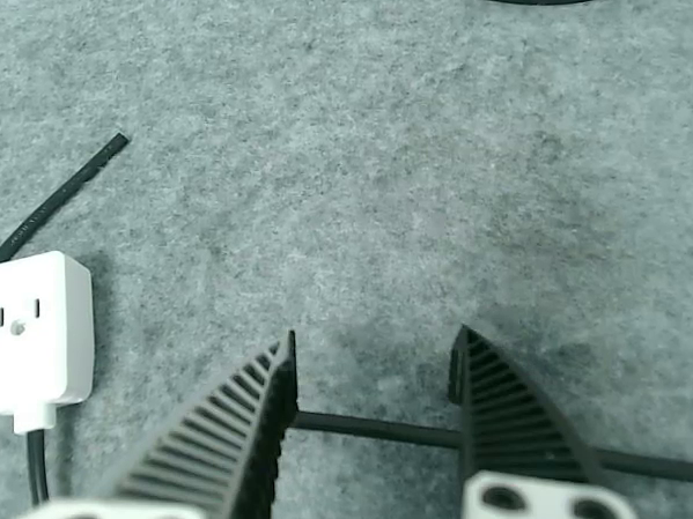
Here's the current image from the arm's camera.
How far off is the point at (557, 214) from whoever took this picture?
a) 18.1 cm
b) 37.2 cm

a) 18.1 cm

How far off is the point at (125, 82) from whoever took this picture?
a) 22.5 cm
b) 46.5 cm

a) 22.5 cm

How far off is the point at (498, 273) from whoever took this picture?
a) 35.9 cm
b) 17.5 cm

b) 17.5 cm

How far off is the point at (675, 217) from whoever took this picture?
a) 17.7 cm
b) 61.7 cm
c) 115.3 cm
d) 33.0 cm

a) 17.7 cm

How far off is the point at (374, 242) from whoever took this picture?
a) 31.1 cm
b) 18.4 cm

b) 18.4 cm

How far off is the point at (526, 252) from whoever took this picture?
a) 4.7 cm
b) 2.4 cm
c) 9.1 cm
d) 17.7 cm

d) 17.7 cm

What's the z-distance of the point at (150, 46) from the camera?
a) 23.2 cm
b) 10.9 cm

a) 23.2 cm

